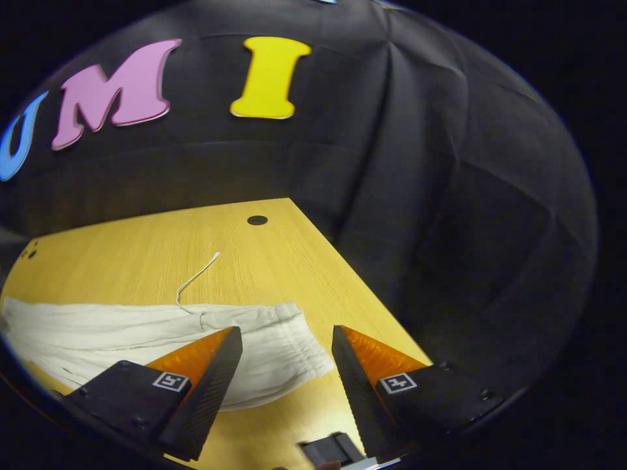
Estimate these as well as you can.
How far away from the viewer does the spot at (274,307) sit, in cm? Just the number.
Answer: 31.2
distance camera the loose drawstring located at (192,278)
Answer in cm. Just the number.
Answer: 34.3
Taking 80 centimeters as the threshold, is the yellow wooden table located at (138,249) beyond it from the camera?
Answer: no
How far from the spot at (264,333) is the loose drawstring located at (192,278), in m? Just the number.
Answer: 0.194
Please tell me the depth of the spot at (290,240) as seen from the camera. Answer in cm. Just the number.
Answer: 51.3
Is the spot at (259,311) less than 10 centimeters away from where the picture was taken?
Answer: no
